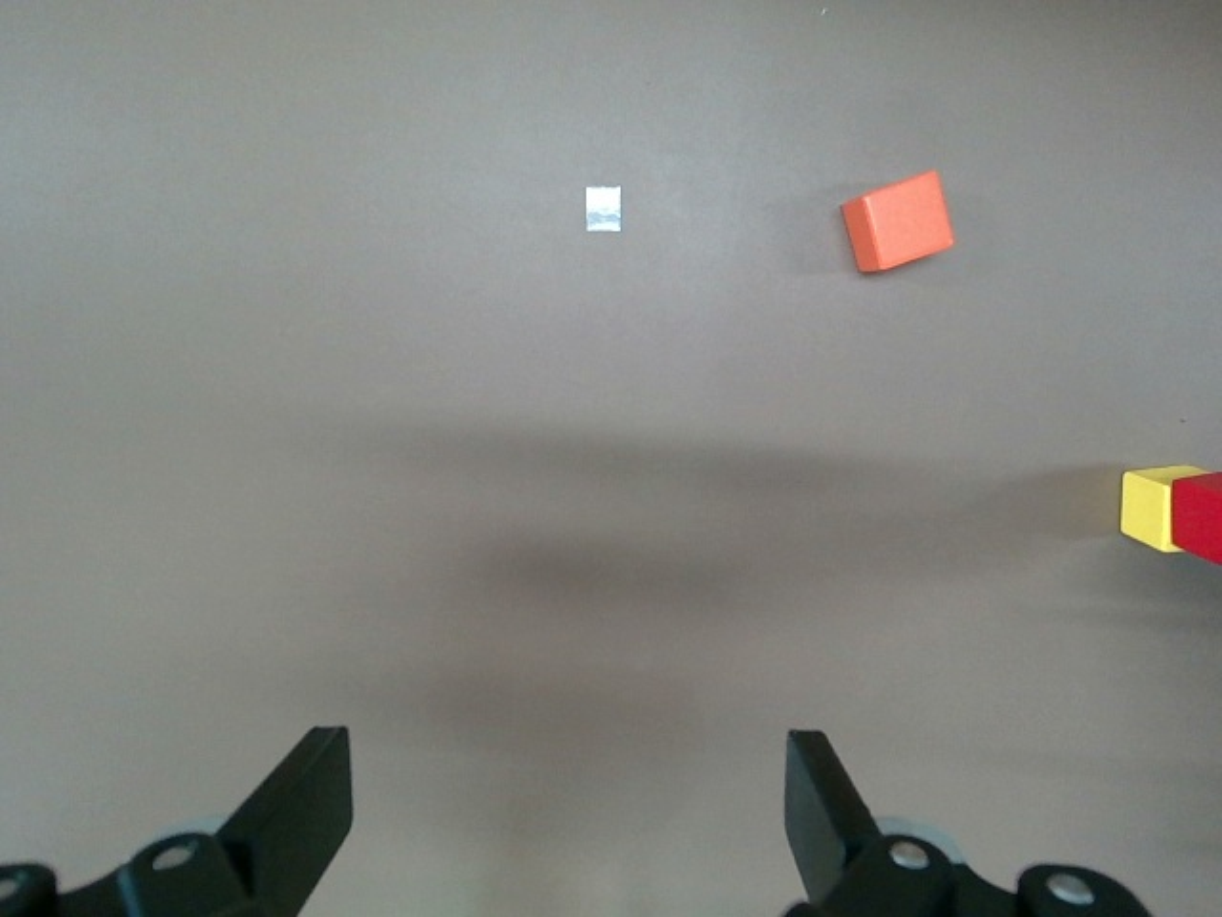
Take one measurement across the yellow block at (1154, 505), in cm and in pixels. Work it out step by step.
True size: about 5.9 cm
Edges: (1142, 542), (1168, 466)
Size in pixels = sqrt((1168 - 1142)^2 + (542 - 466)^2) = 80 px
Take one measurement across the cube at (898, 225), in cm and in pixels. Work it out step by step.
True size: about 5.0 cm
Edges: (886, 187), (911, 261)
Size in pixels = sqrt((911 - 886)^2 + (261 - 187)^2) = 78 px
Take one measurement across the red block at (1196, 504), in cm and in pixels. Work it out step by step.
True size: about 5.3 cm
Edges: (1196, 476), (1196, 554)
Size in pixels = 554 - 476 = 78 px
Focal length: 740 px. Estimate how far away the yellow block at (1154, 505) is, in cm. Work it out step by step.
Distance from the camera = focal length * true size / size in pixels = 740 * 5.9 / 80 = 54.6 cm
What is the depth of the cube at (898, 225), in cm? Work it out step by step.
Distance from the camera = focal length * true size / size in pixels = 740 * 5.0 / 78 = 47.4 cm
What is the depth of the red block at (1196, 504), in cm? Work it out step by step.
Distance from the camera = focal length * true size / size in pixels = 740 * 5.3 / 78 = 50.3 cm
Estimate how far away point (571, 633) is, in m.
0.589
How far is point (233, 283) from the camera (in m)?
0.531
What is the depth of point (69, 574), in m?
0.582
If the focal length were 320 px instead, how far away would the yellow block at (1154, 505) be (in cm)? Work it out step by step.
Distance from the camera = focal length * true size / size in pixels = 320 * 5.9 / 80 = 23.6 cm
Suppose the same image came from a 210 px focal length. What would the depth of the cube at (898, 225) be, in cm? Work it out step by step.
Distance from the camera = focal length * true size / size in pixels = 210 * 5.0 / 78 = 13.5 cm
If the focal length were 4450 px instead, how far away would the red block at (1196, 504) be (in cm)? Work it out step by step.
Distance from the camera = focal length * true size / size in pixels = 4450 * 5.3 / 78 = 302.4 cm
